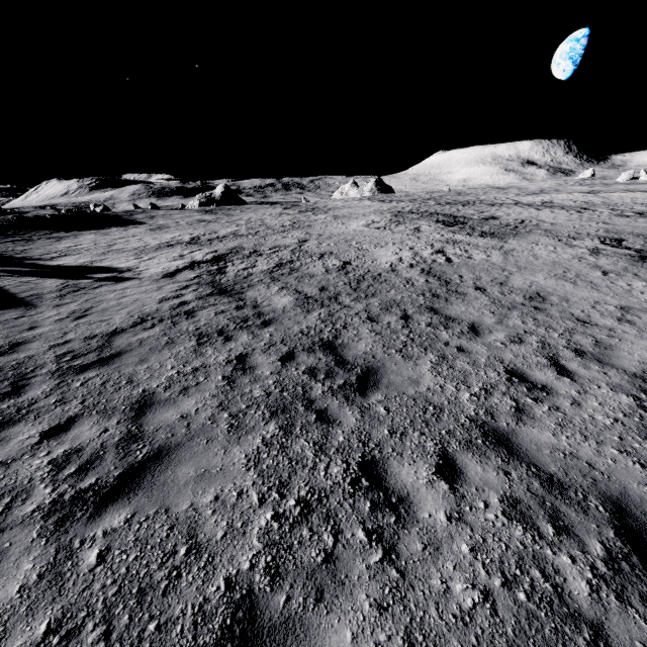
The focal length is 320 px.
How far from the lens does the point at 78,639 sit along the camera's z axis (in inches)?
102

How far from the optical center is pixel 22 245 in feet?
89.5

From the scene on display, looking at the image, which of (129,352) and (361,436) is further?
(129,352)

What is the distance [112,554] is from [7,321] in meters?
9.95

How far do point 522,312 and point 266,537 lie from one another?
9393 mm

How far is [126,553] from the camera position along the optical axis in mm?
3240

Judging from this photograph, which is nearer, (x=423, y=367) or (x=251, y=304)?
(x=423, y=367)

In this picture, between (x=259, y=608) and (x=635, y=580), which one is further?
(x=635, y=580)

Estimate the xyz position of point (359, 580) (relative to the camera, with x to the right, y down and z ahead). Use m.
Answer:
(0.34, 2.40, 3.02)

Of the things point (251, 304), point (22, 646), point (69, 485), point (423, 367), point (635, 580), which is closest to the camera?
point (22, 646)

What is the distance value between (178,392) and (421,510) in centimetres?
452

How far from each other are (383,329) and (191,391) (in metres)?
5.17

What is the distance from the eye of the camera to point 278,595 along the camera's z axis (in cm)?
290

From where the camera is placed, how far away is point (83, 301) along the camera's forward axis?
11.6m

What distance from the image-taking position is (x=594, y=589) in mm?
2971

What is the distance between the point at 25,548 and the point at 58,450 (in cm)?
158

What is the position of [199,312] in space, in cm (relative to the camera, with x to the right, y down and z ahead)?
(-397, -34, 1038)

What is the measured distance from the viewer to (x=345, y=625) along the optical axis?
2.70 m

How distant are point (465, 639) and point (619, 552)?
6.57 ft

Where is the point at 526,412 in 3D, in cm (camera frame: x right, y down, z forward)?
(343, 151, 548)

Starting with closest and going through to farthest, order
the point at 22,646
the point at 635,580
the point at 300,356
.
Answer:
the point at 22,646 < the point at 635,580 < the point at 300,356

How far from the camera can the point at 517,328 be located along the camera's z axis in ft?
28.6

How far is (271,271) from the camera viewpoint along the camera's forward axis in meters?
15.8
